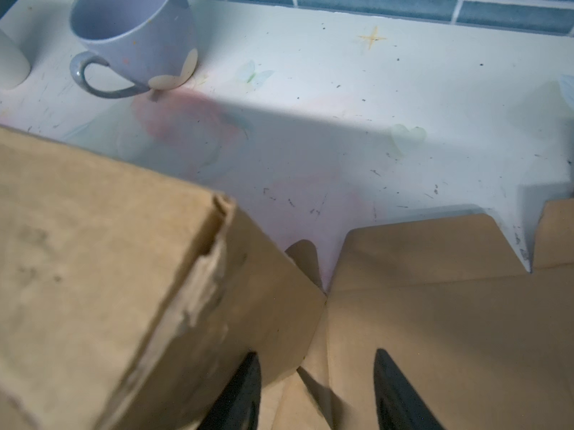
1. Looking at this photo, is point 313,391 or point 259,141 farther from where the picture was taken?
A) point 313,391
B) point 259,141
B)
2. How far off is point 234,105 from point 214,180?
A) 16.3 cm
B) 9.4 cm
B)
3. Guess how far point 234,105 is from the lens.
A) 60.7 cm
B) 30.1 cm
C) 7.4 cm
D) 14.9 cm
B)
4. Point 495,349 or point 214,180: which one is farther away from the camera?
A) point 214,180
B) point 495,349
A)
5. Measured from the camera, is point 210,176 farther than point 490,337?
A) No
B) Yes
B)
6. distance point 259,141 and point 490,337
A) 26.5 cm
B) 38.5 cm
A)
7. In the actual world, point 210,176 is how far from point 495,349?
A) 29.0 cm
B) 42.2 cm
A)
